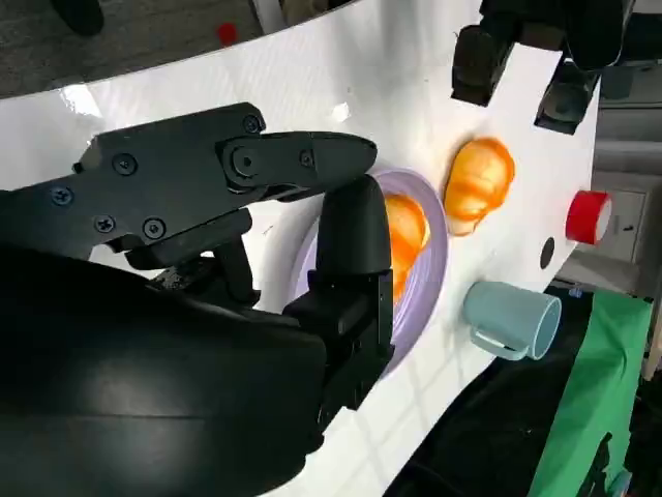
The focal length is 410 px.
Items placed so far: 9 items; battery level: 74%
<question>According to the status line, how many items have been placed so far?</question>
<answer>9 items</answer>
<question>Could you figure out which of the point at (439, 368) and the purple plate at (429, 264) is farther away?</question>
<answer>The point at (439, 368).</answer>
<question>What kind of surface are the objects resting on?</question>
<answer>They are resting on a shiny white tabletop.</answer>
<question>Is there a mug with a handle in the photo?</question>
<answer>Yes, a light blue-green mug with a handle is on the table.</answer>
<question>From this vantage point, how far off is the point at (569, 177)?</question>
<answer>0.690 metres.</answer>
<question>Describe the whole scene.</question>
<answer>A black robotic gripper reaches over a white table, where a purple plate holds a bread-like item. Another similar item, a pale blue-green mug and a red cylindrical object are nearby. Part of another dark mechanical device shows at the top, and green and black material is visible at the lower right.</answer>
